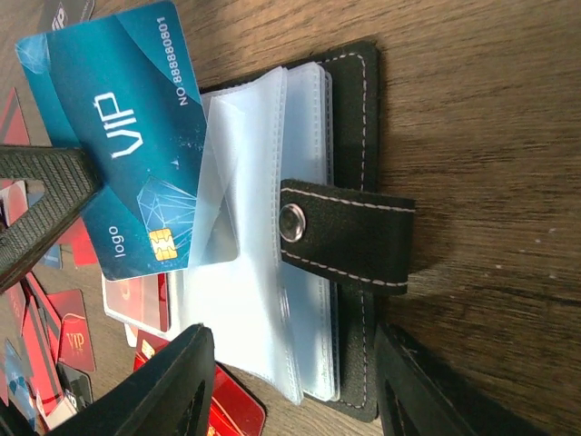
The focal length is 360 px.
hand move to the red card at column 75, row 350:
150 mm to the left; 114 mm down; 107 mm forward
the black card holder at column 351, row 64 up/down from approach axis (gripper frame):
69 mm up
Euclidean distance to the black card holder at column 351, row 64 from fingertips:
76 mm
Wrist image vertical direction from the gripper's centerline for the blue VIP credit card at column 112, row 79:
Up
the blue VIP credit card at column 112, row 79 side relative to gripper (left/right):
Left
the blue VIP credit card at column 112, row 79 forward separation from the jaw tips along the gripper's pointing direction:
47 mm
